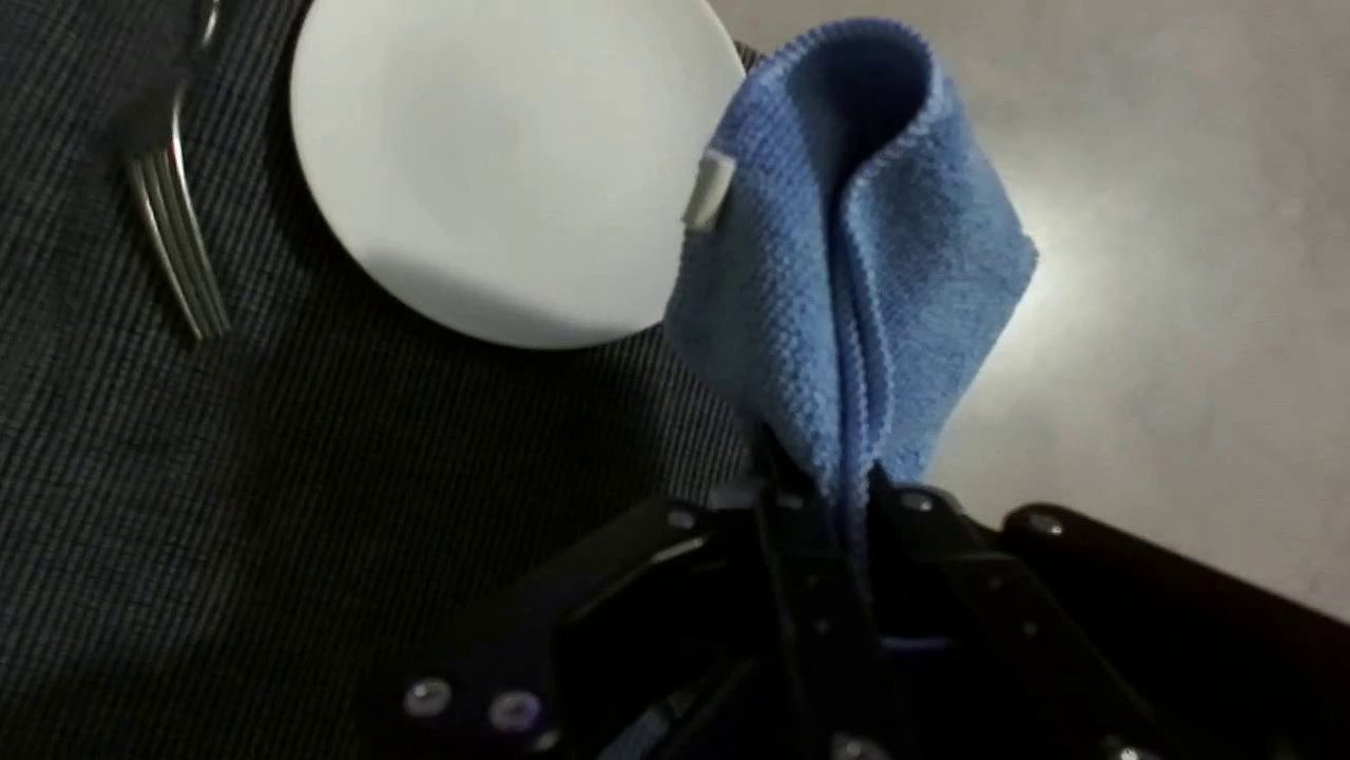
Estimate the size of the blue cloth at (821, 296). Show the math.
Real size ≈ 7.3 cm
Edge pixels: (752, 421), (945, 75)
Apparent size = √((945 − 752)² + (421 − 75)²) = 396 px
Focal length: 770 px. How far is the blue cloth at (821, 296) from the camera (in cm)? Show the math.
Distance from the camera = focal length × real size ÷ apparent size = 770 × 7.3 ÷ 396 = 14.2 cm
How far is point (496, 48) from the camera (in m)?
0.233
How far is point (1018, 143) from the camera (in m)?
0.302
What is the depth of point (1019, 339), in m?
0.292
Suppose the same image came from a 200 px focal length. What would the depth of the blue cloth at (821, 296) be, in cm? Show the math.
Distance from the camera = focal length × real size ÷ apparent size = 200 × 7.3 ÷ 396 = 3.7 cm
